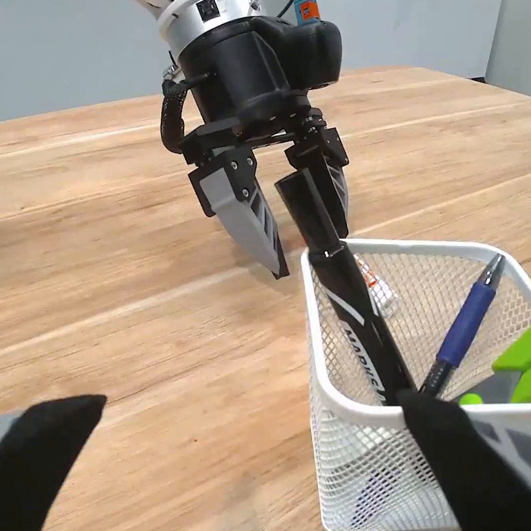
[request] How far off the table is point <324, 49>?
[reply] 0.166 meters.
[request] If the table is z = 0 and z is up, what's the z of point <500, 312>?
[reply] 0.094 meters.
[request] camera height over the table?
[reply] 0.226 meters.
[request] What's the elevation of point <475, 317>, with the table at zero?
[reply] 0.094 meters.
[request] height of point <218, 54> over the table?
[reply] 0.158 meters.
